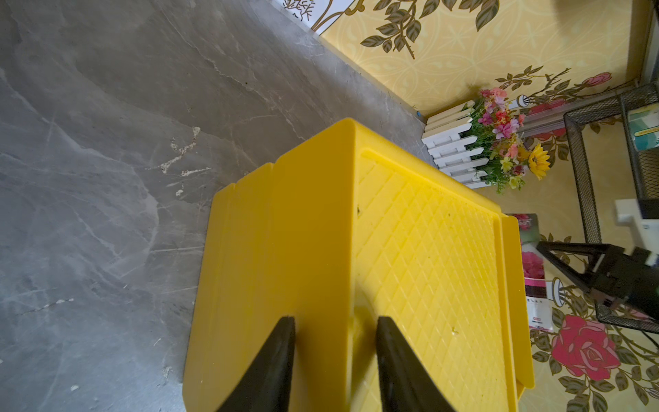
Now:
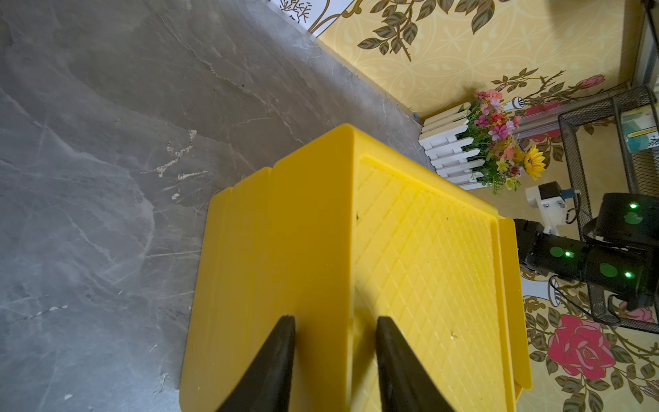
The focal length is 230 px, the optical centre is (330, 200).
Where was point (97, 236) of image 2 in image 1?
[103, 230]
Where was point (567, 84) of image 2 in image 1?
[573, 82]
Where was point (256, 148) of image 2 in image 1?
[259, 145]
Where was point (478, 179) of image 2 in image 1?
[481, 178]
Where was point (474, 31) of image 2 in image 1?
[478, 28]
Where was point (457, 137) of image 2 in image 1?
[461, 135]
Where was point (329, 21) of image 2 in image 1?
[332, 18]
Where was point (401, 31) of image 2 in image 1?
[404, 28]
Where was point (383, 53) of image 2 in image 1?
[386, 50]
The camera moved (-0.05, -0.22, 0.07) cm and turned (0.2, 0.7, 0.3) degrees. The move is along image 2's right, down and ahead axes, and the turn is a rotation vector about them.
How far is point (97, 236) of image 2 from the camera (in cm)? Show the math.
In image 1: (103, 230)
Lens distortion: small
With the camera's turn undone = (103, 230) rotated by (-0.2, -0.7, -0.3) degrees = (97, 232)
Disparity in y = 232 - 236 = -4 px, too small to triangulate
Estimated depth ~ 19.7 cm
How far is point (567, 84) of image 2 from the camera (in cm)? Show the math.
In image 1: (573, 82)
Lens distortion: small, but non-square pixels can throw off triangulation
Estimated depth ~ 50.6 cm
